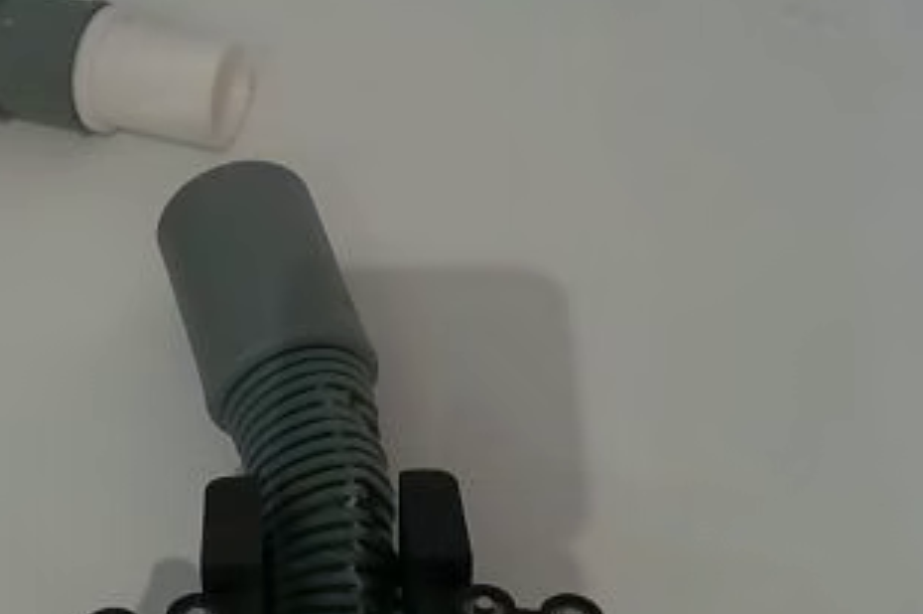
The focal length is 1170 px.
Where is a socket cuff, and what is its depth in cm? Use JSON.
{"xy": [257, 269], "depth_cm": 18.0}
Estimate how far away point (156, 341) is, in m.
0.198
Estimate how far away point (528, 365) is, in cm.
18.6
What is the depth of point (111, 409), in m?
0.193
